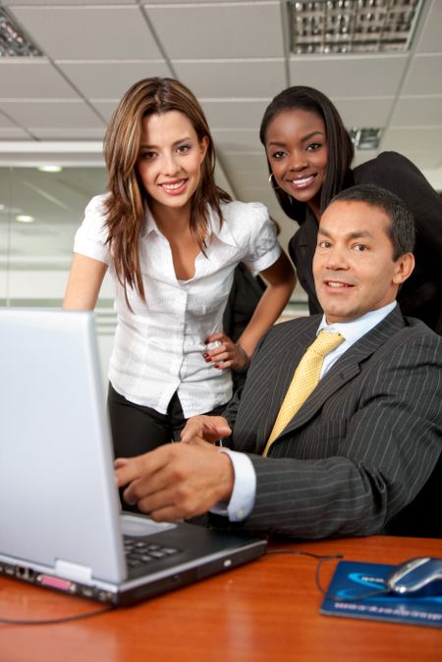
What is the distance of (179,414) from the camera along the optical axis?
2006 mm

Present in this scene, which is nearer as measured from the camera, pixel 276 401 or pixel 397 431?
pixel 397 431

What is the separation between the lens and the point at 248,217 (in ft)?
6.82

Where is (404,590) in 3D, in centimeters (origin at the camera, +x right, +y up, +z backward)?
(20, -28, -81)

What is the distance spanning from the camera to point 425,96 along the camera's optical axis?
502 centimetres

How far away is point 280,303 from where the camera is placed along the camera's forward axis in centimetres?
239

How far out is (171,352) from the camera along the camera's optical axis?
2.03 meters

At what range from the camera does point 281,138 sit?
2.21 meters

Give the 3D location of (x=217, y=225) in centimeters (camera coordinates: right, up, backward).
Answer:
(-1, 29, -203)

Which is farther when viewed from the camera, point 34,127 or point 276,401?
point 34,127

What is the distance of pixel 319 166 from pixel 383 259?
72 centimetres

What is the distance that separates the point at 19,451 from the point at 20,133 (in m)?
5.71

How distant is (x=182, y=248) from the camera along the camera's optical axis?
6.67 feet

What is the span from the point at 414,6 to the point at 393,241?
2.85m

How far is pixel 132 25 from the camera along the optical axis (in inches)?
156

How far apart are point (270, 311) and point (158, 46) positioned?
2.49 metres

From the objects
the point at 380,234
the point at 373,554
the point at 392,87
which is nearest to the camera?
the point at 373,554

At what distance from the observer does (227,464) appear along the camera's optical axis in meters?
0.93

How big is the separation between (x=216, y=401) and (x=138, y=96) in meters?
0.83

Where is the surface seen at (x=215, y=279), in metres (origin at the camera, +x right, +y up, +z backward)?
(-0.01, 0.14, -2.05)

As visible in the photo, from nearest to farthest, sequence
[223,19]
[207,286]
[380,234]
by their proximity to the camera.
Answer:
[380,234]
[207,286]
[223,19]

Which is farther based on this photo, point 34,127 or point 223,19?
point 34,127

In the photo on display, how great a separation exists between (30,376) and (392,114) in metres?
5.17
